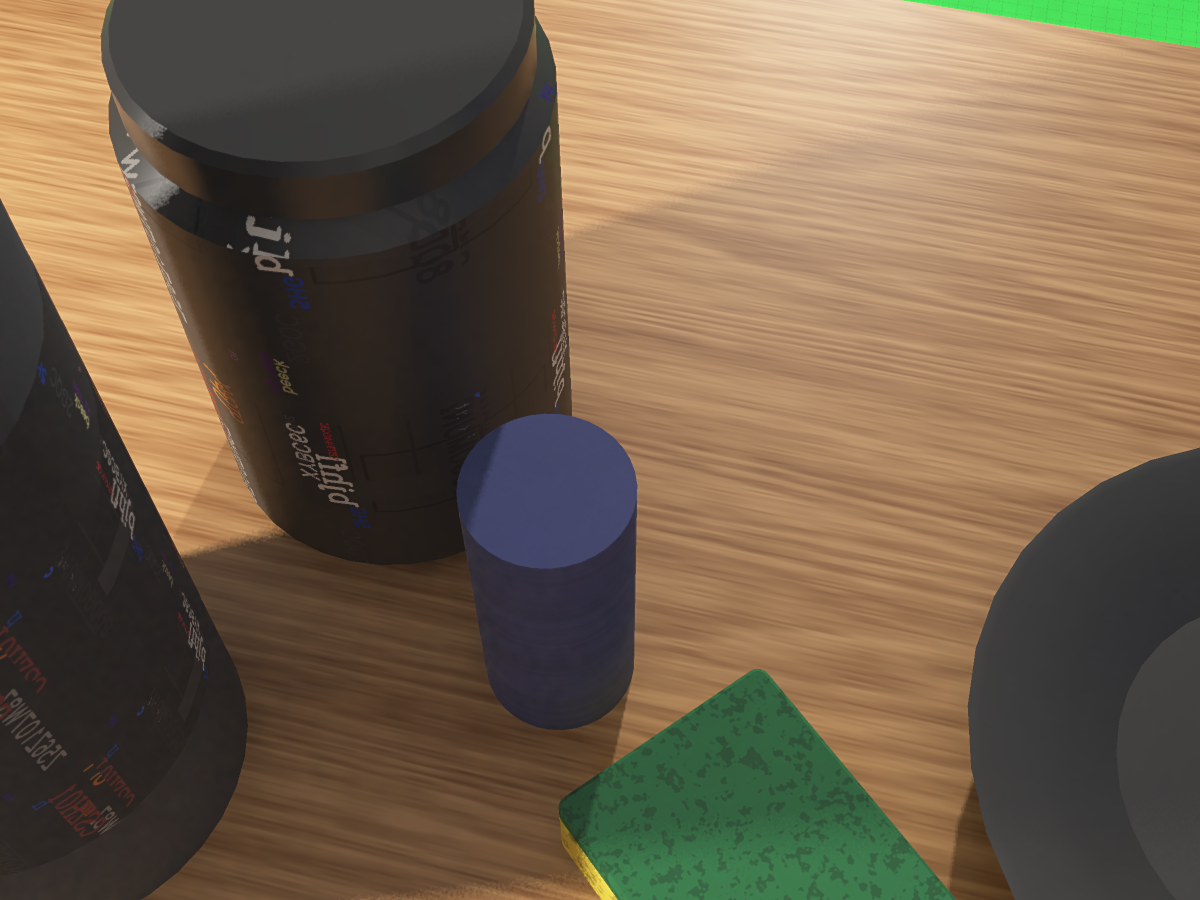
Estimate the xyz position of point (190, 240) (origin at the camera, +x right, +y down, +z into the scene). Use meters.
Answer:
(-0.078, -0.040, 0.291)

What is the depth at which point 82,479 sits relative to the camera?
0.836 ft

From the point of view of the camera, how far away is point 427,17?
0.952ft

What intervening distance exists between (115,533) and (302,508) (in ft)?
0.327

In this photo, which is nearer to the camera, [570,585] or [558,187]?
[570,585]

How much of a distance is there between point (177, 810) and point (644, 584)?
4.91 inches

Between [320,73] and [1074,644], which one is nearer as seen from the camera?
[320,73]

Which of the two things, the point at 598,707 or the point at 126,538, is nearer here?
the point at 126,538

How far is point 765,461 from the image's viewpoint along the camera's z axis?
407mm

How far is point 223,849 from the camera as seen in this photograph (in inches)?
13.86

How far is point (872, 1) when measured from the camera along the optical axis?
50.2 centimetres

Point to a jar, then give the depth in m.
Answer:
(352, 241), 0.284 m

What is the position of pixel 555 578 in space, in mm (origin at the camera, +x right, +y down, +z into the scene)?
(-9, 25, 302)

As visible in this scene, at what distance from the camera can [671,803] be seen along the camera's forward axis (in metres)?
0.331

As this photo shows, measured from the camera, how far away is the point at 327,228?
28.3 centimetres

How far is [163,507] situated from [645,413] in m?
0.130

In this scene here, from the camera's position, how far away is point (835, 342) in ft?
1.404

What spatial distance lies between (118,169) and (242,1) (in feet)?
0.622
